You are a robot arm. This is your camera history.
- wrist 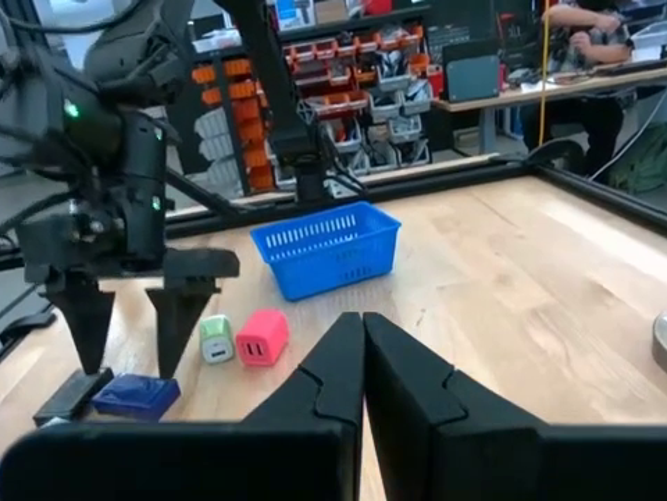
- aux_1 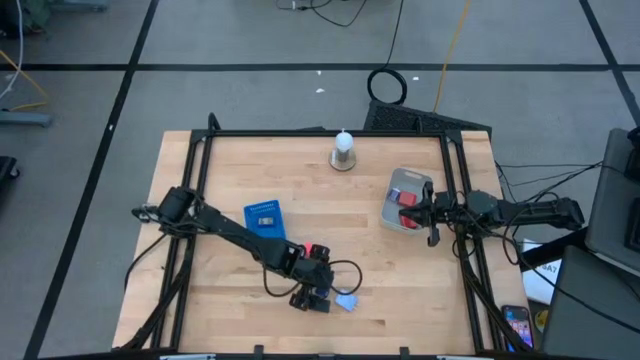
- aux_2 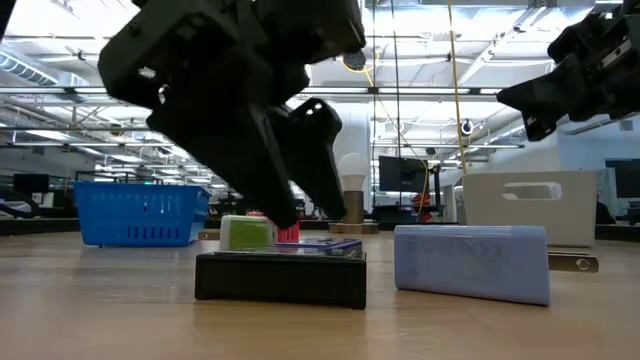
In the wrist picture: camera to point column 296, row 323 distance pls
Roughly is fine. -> Roughly 45 cm.
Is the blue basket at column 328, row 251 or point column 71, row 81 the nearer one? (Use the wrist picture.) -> Point column 71, row 81.
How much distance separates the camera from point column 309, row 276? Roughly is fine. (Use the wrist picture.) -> Roughly 48 cm.
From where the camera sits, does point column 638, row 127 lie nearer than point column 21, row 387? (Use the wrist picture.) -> No.
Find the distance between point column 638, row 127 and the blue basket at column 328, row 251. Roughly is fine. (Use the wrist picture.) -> Roughly 281 cm.
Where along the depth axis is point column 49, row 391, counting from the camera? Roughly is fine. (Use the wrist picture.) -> Roughly 40 cm.
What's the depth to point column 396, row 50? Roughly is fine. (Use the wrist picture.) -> Roughly 212 cm.
